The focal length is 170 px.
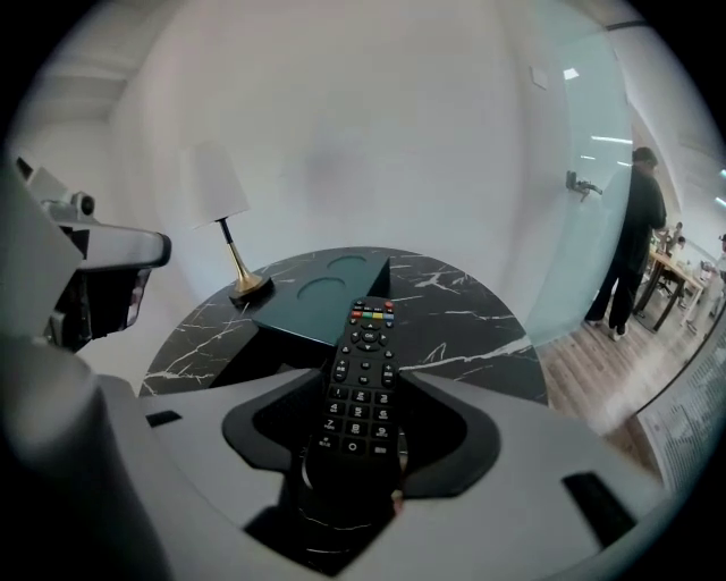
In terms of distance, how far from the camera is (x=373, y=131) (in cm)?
42.3

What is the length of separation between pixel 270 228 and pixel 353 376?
0.662 meters

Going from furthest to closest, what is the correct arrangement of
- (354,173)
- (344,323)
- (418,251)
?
(418,251)
(354,173)
(344,323)

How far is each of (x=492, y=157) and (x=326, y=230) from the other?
2.208 ft

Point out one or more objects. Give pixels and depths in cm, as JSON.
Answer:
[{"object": "flat teal container", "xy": [312, 291], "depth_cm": 27.2}]

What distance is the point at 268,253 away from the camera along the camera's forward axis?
25.42 inches

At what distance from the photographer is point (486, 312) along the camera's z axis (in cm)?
27.2

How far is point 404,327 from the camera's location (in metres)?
0.273

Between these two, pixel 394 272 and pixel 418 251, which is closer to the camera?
pixel 394 272

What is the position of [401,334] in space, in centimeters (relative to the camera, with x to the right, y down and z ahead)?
(6.0, 7.3, 26.2)

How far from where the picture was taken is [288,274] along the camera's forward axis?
499 mm

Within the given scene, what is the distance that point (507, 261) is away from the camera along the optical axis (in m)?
0.646

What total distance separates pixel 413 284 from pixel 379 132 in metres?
0.487

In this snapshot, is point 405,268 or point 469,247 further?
point 469,247

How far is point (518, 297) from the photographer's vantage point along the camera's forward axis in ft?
2.473

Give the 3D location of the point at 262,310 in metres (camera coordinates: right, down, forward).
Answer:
(-0.153, 0.034, 0.238)

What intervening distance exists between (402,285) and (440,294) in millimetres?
86

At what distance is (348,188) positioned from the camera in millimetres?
524
